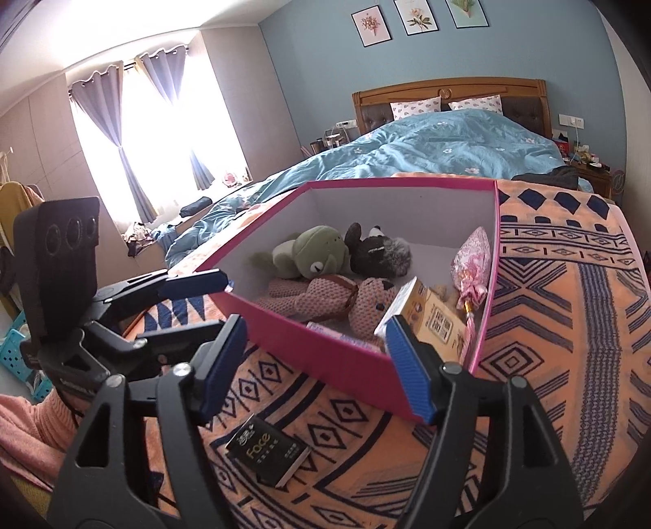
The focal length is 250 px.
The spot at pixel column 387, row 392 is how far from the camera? 14.6 centimeters
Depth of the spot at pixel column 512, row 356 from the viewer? 16.5 centimeters
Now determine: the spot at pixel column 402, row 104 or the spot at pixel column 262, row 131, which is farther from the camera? The spot at pixel column 262, row 131
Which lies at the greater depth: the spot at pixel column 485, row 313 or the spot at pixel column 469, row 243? The spot at pixel column 469, row 243
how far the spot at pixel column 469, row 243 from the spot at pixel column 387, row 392 17.9 centimeters
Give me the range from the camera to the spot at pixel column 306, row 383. 23.1 centimeters
